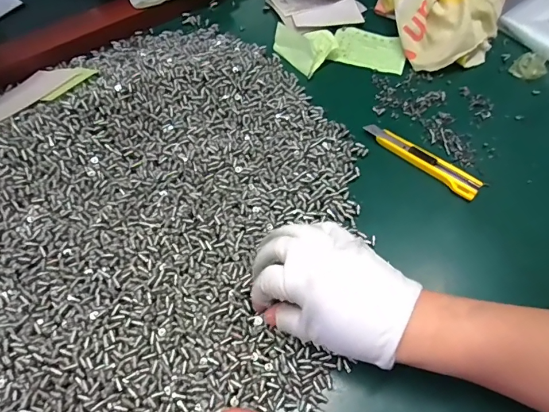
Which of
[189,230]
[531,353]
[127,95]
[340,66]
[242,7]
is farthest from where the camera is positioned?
[242,7]

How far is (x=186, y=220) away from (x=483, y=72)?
394mm

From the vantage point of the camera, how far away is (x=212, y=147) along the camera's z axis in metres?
0.414

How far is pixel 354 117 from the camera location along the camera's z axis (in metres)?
0.450

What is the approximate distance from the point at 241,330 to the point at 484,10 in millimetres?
440

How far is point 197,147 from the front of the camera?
416 millimetres

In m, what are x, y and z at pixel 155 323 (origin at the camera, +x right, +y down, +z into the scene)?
(-0.094, 0.094, 0.321)

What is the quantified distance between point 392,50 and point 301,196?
24.6cm

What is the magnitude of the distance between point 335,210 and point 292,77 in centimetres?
18.7

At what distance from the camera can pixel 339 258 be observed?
28.2 cm

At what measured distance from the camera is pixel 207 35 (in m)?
0.532

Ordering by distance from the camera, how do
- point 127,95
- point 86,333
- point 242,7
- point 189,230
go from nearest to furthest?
point 86,333 → point 189,230 → point 127,95 → point 242,7

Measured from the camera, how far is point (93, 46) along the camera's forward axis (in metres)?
0.530

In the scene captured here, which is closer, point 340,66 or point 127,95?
point 127,95

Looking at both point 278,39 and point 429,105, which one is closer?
point 429,105

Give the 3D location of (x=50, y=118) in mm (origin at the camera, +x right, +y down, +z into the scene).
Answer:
(-218, -84, 413)

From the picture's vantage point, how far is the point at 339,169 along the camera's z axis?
1.345 ft

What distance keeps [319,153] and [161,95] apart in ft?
0.577

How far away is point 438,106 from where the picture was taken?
0.457 metres

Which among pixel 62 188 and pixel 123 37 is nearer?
pixel 62 188

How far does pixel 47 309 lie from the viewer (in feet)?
1.106

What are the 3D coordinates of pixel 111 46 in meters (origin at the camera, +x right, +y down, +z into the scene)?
(-0.202, -0.198, 0.530)

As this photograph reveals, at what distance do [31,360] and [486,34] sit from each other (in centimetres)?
56.1
